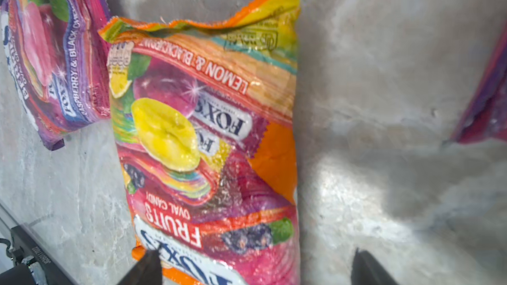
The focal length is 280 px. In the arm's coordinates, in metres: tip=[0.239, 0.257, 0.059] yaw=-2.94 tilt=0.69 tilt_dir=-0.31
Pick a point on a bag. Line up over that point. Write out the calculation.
Bag: pixel (201, 82)
Where the gripper would land: (291, 230)
Offset right in the picture ≈ -0.033 m
Offset up in the picture ≈ 0.056 m
Picture right, in the arm's axes = (cos(yaw), sin(yaw)) = (cos(-2.94), sin(-2.94)) = (-0.980, -0.200)
Picture up, in the arm's axes = (-sin(yaw), cos(yaw)) = (0.200, -0.980)
Move = offset right · picture right + offset up · picture up = -0.033 · (-0.980, -0.200) + 0.056 · (0.200, -0.980) = (0.044, -0.048) m
Target = tip + move = (0.239, 0.257) + (0.044, -0.048) = (0.283, 0.209) m
Length of the move = √(0.044² + (-0.048)²) = 0.065 m
Lined up before the move (within 0.02 m)? 0.065 ≥ 0.02, so no
